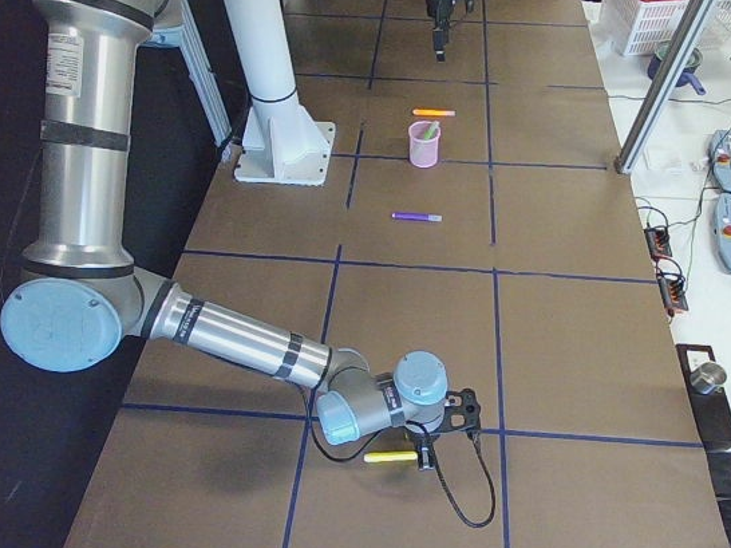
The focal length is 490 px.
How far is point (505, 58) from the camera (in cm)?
178.8
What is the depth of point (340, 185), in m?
1.408
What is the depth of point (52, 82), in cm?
53.8
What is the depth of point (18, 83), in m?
0.782
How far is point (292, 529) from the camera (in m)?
0.907
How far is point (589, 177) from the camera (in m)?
1.437
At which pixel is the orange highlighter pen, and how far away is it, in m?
(418, 111), 1.603 m
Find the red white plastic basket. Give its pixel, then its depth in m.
(647, 10), 1.819 m
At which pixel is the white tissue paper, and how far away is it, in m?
(655, 157), 1.625 m
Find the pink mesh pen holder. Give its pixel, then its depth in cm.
(425, 154), 143.9 cm
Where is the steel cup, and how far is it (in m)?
(706, 377), 1.082 m
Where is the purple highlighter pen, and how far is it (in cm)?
(430, 217), 133.8 cm
